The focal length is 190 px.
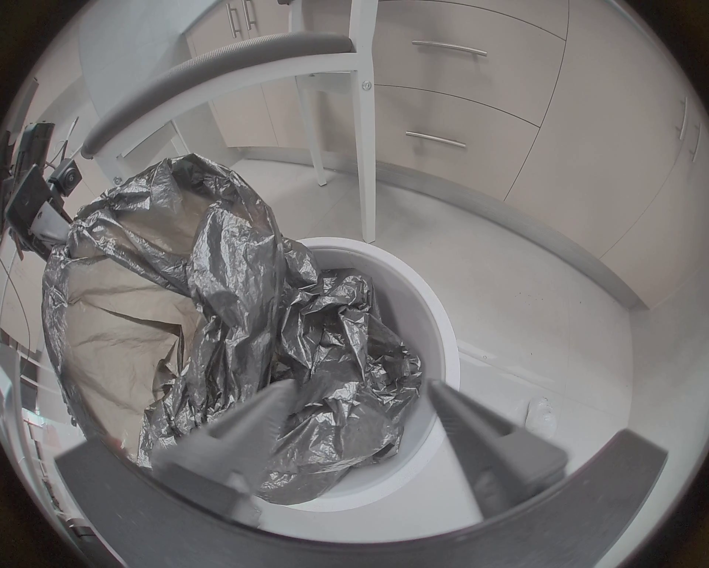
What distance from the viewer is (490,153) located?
34.3 cm

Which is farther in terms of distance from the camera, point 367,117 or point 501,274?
point 501,274

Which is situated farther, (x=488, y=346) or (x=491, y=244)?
(x=491, y=244)

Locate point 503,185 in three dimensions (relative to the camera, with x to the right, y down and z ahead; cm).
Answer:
(38.7, -25.7, 38.4)

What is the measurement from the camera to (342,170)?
0.69 metres

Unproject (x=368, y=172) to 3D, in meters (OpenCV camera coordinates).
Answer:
(0.027, -0.207, 0.324)

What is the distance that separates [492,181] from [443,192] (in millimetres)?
175

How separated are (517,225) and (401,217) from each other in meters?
0.39

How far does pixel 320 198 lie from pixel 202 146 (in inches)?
28.34

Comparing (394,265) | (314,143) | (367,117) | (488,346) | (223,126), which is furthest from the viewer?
(223,126)

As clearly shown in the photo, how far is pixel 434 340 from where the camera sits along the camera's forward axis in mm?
146

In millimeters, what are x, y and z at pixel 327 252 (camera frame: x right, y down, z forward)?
(-27, -32, 189)

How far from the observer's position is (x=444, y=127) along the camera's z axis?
0.36m

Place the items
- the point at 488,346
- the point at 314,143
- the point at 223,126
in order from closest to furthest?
the point at 488,346, the point at 314,143, the point at 223,126

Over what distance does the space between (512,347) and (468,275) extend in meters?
0.20

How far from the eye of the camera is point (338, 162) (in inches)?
25.99

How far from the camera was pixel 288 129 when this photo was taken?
21.84 inches

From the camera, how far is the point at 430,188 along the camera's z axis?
0.57m

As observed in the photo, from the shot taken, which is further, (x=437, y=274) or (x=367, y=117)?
(x=437, y=274)

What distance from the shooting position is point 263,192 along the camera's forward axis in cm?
66.7

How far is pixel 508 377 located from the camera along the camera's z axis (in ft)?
1.02

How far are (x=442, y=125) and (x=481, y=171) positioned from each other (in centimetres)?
15.3

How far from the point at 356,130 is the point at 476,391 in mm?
525
